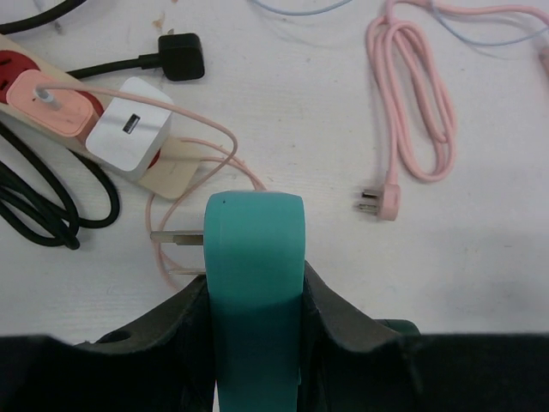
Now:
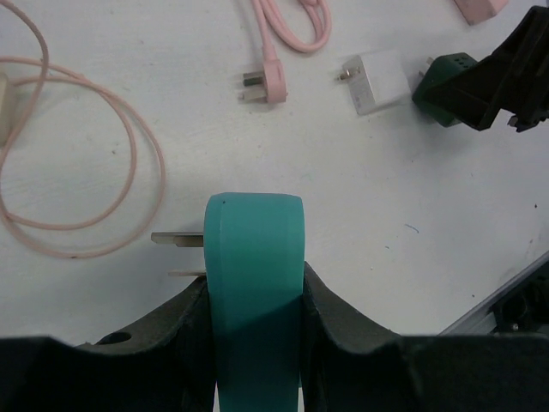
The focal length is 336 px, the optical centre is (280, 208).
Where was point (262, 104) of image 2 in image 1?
[371, 215]
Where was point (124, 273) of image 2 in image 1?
hidden
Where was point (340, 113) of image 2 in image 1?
[439, 240]
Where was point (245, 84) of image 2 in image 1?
[363, 195]
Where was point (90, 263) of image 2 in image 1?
hidden
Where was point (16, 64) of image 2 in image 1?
[205, 146]
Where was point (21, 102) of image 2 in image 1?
[198, 173]
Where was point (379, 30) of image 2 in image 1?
[499, 173]
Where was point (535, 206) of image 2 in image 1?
out of view
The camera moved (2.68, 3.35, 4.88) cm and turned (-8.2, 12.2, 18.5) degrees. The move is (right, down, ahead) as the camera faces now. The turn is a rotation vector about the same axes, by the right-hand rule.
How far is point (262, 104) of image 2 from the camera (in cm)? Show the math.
In image 1: (371, 215)
Lens distortion: small
With the camera's turn undone = (371, 215) rotated by (8.2, -12.2, -18.5) degrees = (289, 151)
Shift in y = 151 - 104 = 47 px
Pixels from centre = 151 - 208 = -57 px
Depth = (focal length * move down - pixels from centre * move ahead) / shift = (336 * 3.35 - (-57) * 4.88) / 47 = (1125.6 - (-278.16)) / 47 = 1403.76 / 47 = 29.9 cm
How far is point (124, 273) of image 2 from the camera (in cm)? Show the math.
In image 1: hidden, so can't triangulate
Estimated depth ≈ 24.4 cm
